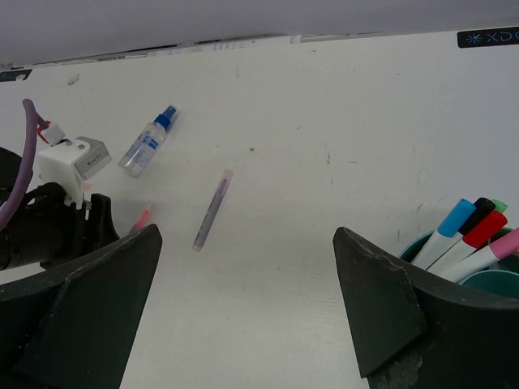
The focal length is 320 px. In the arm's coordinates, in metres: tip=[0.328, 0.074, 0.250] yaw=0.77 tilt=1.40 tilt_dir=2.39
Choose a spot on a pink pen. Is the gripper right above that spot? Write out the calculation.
Pink pen: at (499, 249)
Going straight down, the gripper lands at: (311, 315)
Gap right in the image ≈ 0.150 m
Gap up in the image ≈ 0.021 m
Image right, in the arm's axes = (cos(yaw), sin(yaw)) = (cos(0.77), sin(0.77)) = (0.718, 0.696)
Image up, in the arm's axes = (-sin(yaw), cos(yaw)) = (-0.696, 0.718)
Move = gap right * image right + gap up * image up = 0.150 * (0.718, 0.696) + 0.021 * (-0.696, 0.718) = (0.093, 0.119) m
Target = tip + move = (0.328, 0.074) + (0.093, 0.119) = (0.421, 0.193) m
Distance to move = sqrt(0.093^2 + 0.119^2) = 0.151 m
Lined up (within 0.02 m)? 0.151 >= 0.02, so no
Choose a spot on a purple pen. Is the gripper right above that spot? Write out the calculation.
Purple pen: at (224, 184)
Going straight down, the gripper lands at: (311, 315)
Gap right in the image ≈ -0.108 m
Gap up in the image ≈ 0.177 m
Image right, in the arm's axes = (cos(yaw), sin(yaw)) = (cos(0.77), sin(0.77)) = (0.718, 0.696)
Image up, in the arm's axes = (-sin(yaw), cos(yaw)) = (-0.696, 0.718)
Move = gap right * image right + gap up * image up = -0.108 * (0.718, 0.696) + 0.177 * (-0.696, 0.718) = (-0.201, 0.052) m
Target = tip + move = (0.328, 0.074) + (-0.201, 0.052) = (0.127, 0.126) m
Distance to move = sqrt((-0.201)^2 + 0.052^2) = 0.208 m
Lined up (within 0.02 m)? 0.208 >= 0.02, so no
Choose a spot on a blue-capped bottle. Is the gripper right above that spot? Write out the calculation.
Blue-capped bottle: at (144, 147)
Going straight down, the gripper lands at: (311, 315)
Gap right in the image ≈ -0.239 m
Gap up in the image ≈ 0.253 m
Image right, in the arm's axes = (cos(yaw), sin(yaw)) = (cos(0.77), sin(0.77)) = (0.718, 0.696)
Image up, in the arm's axes = (-sin(yaw), cos(yaw)) = (-0.696, 0.718)
Move = gap right * image right + gap up * image up = -0.239 * (0.718, 0.696) + 0.253 * (-0.696, 0.718) = (-0.348, 0.015) m
Target = tip + move = (0.328, 0.074) + (-0.348, 0.015) = (-0.020, 0.089) m
Distance to move = sqrt((-0.348)^2 + 0.015^2) = 0.348 m
Lined up (within 0.02 m)? 0.348 >= 0.02, so no
